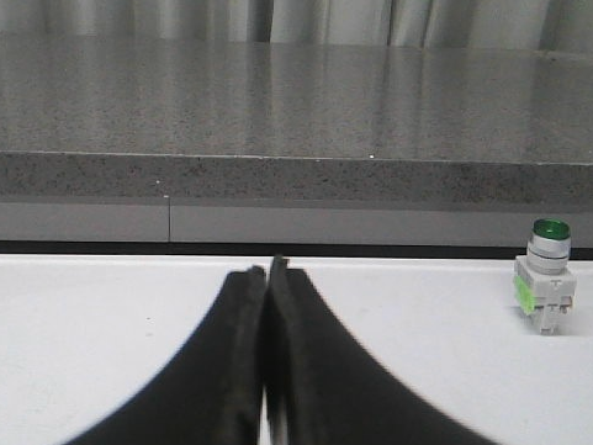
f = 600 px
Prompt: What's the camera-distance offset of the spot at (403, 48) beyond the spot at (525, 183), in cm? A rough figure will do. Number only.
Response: 53

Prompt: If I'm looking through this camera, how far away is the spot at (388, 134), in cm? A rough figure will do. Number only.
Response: 58

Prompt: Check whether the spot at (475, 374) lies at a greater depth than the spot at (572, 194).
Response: No

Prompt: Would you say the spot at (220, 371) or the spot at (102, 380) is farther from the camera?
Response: spot at (102, 380)

